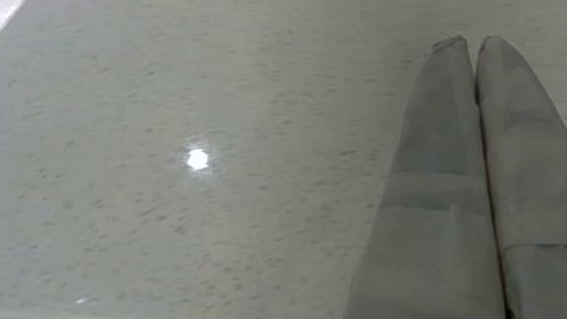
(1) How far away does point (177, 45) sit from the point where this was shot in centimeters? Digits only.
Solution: 50.7
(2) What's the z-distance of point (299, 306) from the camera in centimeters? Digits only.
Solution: 35.4
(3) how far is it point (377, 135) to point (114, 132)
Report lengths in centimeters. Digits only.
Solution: 16.3
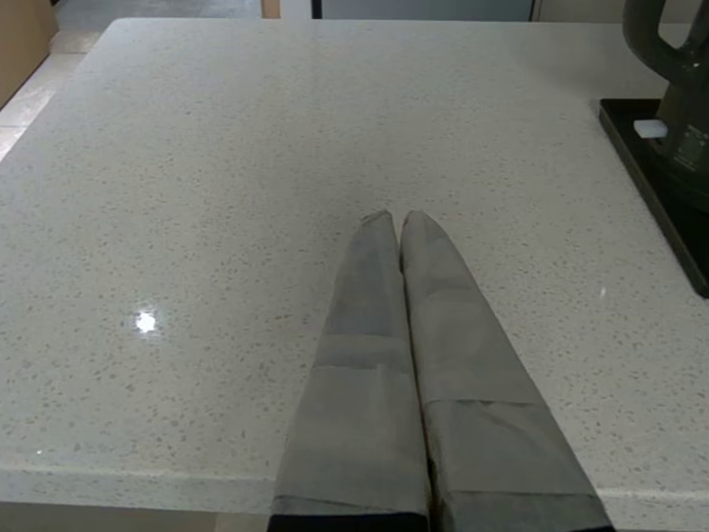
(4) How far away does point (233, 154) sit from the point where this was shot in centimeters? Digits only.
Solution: 54.9
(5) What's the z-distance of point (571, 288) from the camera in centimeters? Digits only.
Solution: 43.8
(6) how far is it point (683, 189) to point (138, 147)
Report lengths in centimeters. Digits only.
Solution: 44.9
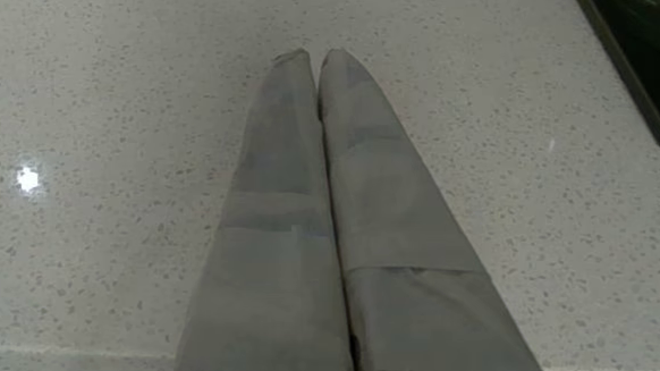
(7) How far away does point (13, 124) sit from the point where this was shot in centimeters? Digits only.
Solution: 42.7
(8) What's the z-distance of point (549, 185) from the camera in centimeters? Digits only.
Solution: 42.9
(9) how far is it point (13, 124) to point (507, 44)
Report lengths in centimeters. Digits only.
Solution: 33.0
